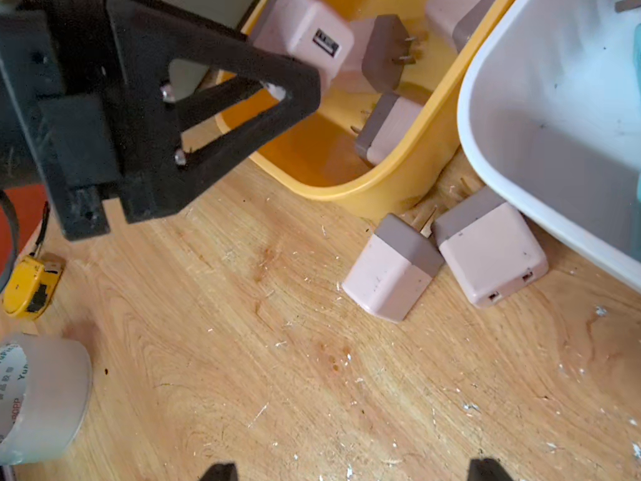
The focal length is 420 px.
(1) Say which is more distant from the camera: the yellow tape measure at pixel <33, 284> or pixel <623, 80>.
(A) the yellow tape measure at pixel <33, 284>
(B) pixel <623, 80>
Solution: A
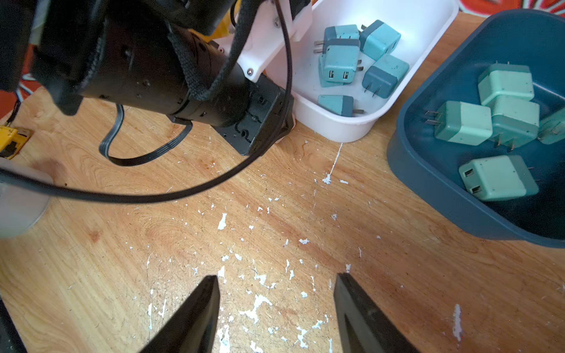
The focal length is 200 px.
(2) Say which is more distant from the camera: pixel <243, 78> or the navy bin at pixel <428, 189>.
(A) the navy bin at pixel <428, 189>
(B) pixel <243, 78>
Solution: A
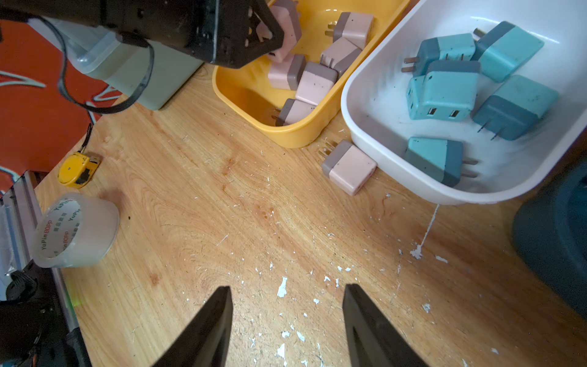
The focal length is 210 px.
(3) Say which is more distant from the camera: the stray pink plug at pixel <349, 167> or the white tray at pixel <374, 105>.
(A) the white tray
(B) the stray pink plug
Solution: A
